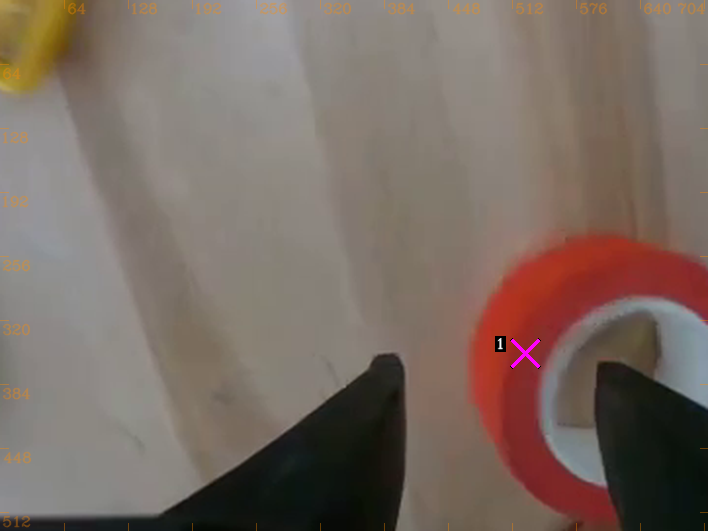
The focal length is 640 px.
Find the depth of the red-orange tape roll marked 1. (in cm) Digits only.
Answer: 12.1
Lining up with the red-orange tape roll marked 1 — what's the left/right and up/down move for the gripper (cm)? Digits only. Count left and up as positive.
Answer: -0.5, +0.0
